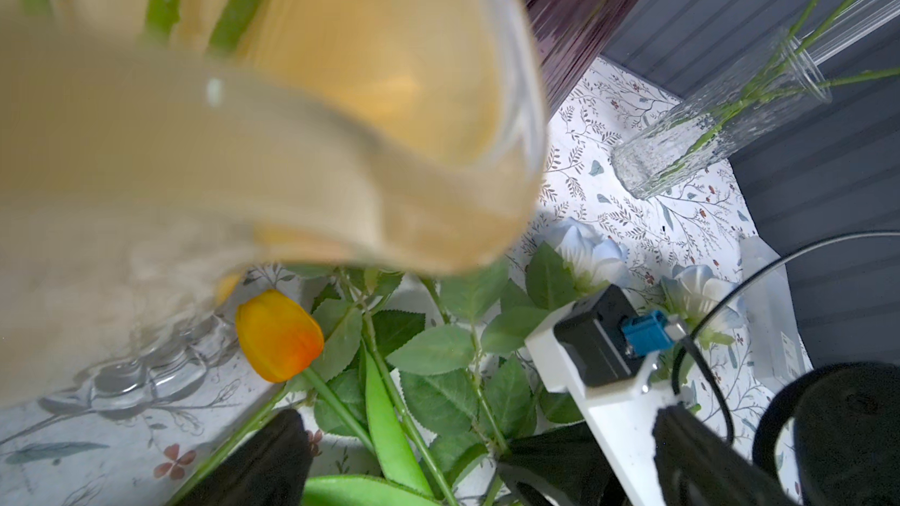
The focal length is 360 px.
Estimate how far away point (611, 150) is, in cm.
47.8
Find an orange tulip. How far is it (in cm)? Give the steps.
Position in the image: (281, 335)
Edge pixels: (255, 296), (300, 371)
Apparent size = √((300 - 255)² + (371 - 296)²) = 87 px
True size ≈ 4.1 cm
Distance = focal length × true size / apparent size = 360 × 4.1 / 87 = 17.0 cm
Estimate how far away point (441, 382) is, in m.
0.238
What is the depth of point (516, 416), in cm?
25.6
